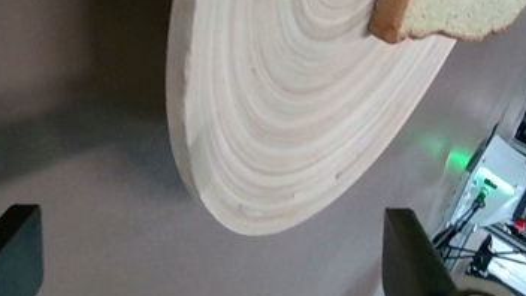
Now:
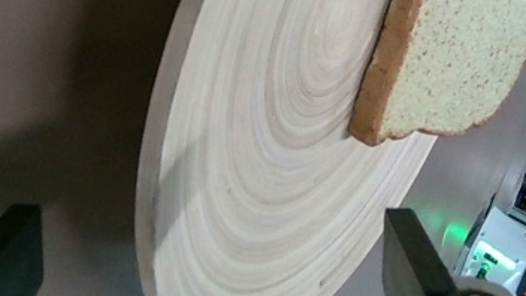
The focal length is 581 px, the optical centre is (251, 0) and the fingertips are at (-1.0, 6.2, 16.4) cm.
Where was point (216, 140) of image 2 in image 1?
[243, 15]
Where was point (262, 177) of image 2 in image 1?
[285, 63]
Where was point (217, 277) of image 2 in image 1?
[241, 154]
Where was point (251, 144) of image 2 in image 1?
[276, 27]
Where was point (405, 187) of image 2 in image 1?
[419, 94]
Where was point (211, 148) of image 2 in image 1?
[238, 23]
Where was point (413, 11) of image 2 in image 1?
out of view
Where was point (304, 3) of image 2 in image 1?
out of view
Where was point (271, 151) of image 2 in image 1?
[294, 39]
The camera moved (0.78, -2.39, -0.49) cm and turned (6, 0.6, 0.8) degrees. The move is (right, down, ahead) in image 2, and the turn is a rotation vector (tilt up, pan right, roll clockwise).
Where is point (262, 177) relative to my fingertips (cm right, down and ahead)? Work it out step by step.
Match in image 1: (285, 63)
Lens distortion: small
Corrected for the turn = (285, 63) rotated by (-6, -0.6, -0.8) degrees = (281, 125)
Disparity in y = 125 - 177 = -52 px
Pixels from centre = 125 - 0 = 125 px
Depth = (focal length * move down - pixels from centre * move ahead) / disparity = (581 * (-2.39) - 125 * (-0.49)) / (-52) = (-1388.59 - (-61.25)) / (-52) = -1327.34 / (-52) = 25.5 cm
Right of the camera = (x - centre x) * depth / focal length = (262 - 251) * 25.5 / 581 = 0.5 cm
Down from the camera = (y - centre y) * depth / focal length = (177 - 0) * 25.5 / 581 = 7.8 cm
Offset = (right, down, depth) - fingertips = (0.5, 7.8, 25.5) - (-1.0, 6.2, 16.4) = (1.5, 1.6, 9.1) cm
Between the fingers? no
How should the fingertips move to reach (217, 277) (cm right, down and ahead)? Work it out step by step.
Match in image 1: (241, 154)
Lens distortion: small
Corrected for the turn = (241, 154) rotated by (-6, -0.6, -0.8) degrees = (237, 221)
Disparity in y = 221 - 277 = -56 px
Pixels from centre = 221 - 0 = 221 px
Depth = (focal length * move down - pixels from centre * move ahead) / disparity = (581 * (-2.39) - 221 * (-0.49)) / (-56) = (-1388.59 - (-108.29)) / (-56) = -1280.3 / (-56) = 22.9 cm
Right of the camera = (x - centre x) * depth / focal length = (217 - 251) * 22.9 / 581 = -1.3 cm
Down from the camera = (y - centre y) * depth / focal length = (277 - 0) * 22.9 / 581 = 10.9 cm
Offset = (right, down, depth) - fingertips = (-1.3, 10.9, 22.9) - (-1.0, 6.2, 16.4) = (-0.3, 4.7, 6.5) cm
Between the fingers? no
